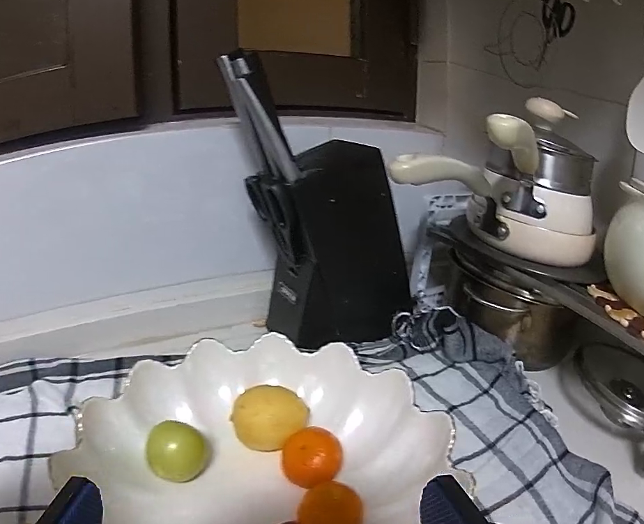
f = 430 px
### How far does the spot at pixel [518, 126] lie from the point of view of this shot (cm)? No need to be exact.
approx. 32 cm

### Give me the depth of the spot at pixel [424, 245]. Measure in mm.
approx. 567 mm

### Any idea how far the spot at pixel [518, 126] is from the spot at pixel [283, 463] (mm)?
approx. 332 mm

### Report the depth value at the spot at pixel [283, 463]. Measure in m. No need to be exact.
approx. 0.30 m

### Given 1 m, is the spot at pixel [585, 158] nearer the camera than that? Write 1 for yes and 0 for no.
1

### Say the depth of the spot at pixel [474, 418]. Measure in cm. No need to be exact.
approx. 40 cm

